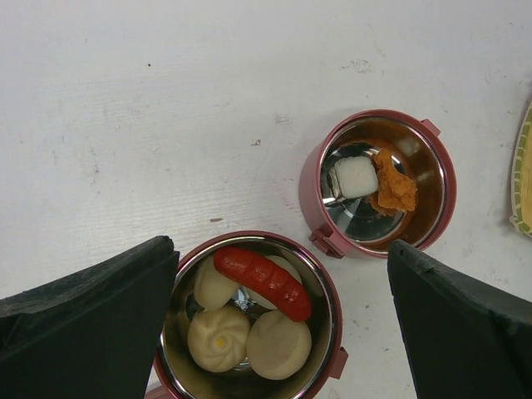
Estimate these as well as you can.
With the gripper as reference, the red sausage at (x=241, y=265) sits to the left.
I need to move sideways to line up with the bowl at (x=381, y=126), and the move is 9.4 cm right.
Looking through the camera, the bowl at (x=381, y=126) is about 36.8 cm away.
